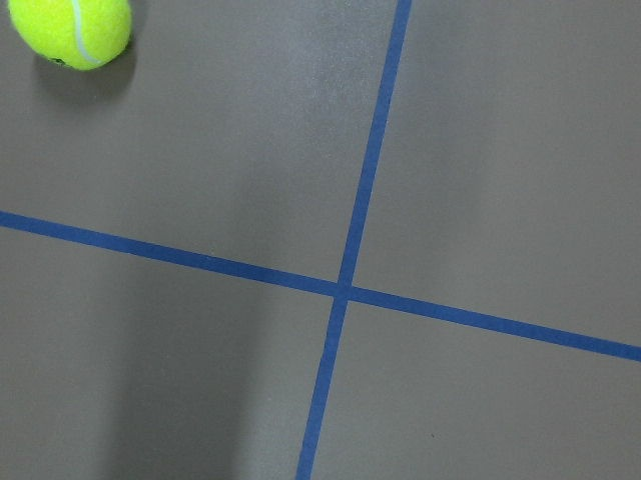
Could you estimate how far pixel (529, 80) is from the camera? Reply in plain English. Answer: Seen from the camera, pixel (529, 80) lies at a depth of 340mm.
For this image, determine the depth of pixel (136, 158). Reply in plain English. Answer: Measured from the camera, pixel (136, 158) is 323mm away.
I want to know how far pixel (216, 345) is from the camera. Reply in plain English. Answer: Pixel (216, 345) has a depth from the camera of 319mm.
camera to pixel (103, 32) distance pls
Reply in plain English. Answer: By my estimate, pixel (103, 32) is 282mm from the camera.
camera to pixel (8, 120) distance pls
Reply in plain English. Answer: Measured from the camera, pixel (8, 120) is 320mm away.
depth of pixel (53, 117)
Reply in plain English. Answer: The depth at pixel (53, 117) is 321mm.
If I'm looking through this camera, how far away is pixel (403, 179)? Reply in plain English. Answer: In camera coordinates, pixel (403, 179) has a depth of 331mm.
